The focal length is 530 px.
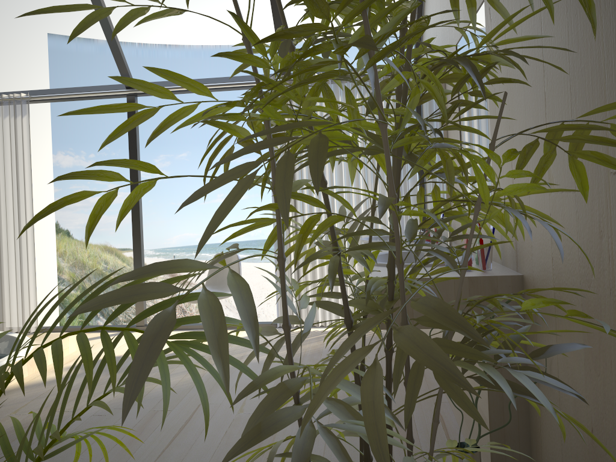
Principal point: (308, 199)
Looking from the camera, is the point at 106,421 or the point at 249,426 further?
the point at 106,421

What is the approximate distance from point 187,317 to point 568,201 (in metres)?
1.06

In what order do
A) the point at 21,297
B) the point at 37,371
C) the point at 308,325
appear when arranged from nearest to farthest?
the point at 308,325 → the point at 37,371 → the point at 21,297

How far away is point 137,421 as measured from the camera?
104 inches

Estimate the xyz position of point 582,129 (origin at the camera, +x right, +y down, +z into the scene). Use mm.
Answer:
(321, -82, 622)

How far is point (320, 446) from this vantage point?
2.29 meters

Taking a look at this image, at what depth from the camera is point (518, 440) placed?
1798mm

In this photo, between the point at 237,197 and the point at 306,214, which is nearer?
the point at 237,197

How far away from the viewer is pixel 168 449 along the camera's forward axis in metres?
2.33

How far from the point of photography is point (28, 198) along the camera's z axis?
463 cm

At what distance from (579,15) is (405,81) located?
89cm

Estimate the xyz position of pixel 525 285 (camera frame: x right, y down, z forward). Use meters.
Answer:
(0.73, 0.29, 1.78)

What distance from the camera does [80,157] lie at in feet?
44.6

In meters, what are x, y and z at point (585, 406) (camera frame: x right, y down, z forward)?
(0.69, 0.52, 1.33)

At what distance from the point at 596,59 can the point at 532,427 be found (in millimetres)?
1227

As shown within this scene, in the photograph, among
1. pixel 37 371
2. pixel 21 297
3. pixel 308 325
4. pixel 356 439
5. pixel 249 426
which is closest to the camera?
pixel 249 426

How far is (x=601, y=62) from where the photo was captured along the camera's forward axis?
1157 mm

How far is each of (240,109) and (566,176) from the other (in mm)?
13951

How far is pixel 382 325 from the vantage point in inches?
72.6

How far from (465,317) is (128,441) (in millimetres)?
2185

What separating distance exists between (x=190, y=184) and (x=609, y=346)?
46.1 feet

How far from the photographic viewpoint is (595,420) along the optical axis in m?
1.27

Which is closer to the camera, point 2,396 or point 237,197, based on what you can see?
point 237,197
